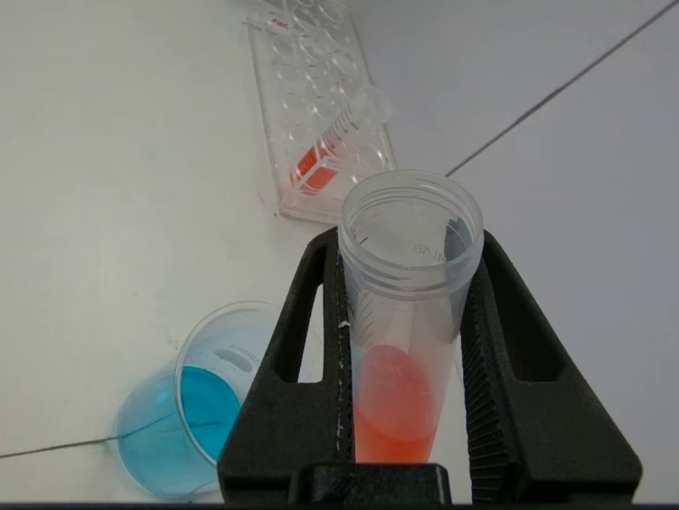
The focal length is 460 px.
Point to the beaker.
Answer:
[183,404]

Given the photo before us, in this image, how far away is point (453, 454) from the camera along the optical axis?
0.388 m

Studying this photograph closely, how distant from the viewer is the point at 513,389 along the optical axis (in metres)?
0.079

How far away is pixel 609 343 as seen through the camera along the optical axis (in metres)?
0.335

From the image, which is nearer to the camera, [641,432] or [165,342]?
[165,342]

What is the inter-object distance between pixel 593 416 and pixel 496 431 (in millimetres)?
16

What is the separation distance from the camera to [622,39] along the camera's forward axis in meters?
0.349

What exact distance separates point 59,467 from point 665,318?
0.379 meters

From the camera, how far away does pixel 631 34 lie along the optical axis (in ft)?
1.130

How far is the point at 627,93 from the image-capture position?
0.343 meters

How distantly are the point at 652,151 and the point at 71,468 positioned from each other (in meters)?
0.417

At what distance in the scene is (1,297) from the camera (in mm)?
252

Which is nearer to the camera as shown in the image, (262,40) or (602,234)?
(602,234)

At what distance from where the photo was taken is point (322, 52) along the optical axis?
1.814ft

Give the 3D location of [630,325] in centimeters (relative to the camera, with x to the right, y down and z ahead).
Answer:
(21.4, 5.2, 32.5)

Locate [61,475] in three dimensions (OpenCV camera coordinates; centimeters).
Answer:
(-13.7, 10.9, 23.2)

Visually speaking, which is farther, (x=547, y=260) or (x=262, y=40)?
(x=262, y=40)

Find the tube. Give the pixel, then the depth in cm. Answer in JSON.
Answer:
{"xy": [402, 304], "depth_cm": 10.4}

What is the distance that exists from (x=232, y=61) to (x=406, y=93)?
204 millimetres
